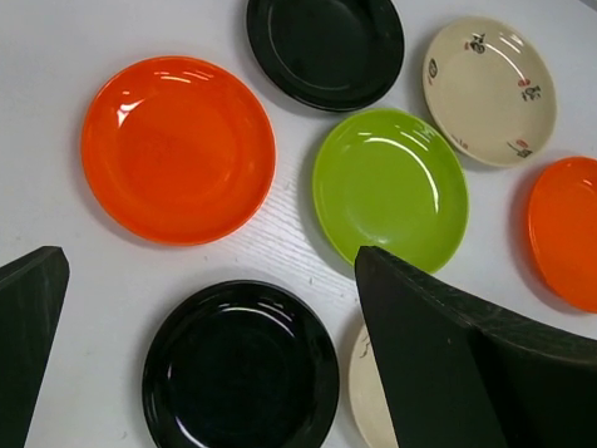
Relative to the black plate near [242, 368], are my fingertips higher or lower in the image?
Higher.
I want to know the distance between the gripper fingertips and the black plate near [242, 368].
9.5in.
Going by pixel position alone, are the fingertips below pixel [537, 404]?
No.
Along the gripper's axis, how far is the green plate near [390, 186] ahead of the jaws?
7.9in.
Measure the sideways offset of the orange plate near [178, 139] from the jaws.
Left 1.3in.
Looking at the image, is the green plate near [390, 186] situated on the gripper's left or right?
Right.
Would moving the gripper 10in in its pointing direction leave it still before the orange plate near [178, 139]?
No.
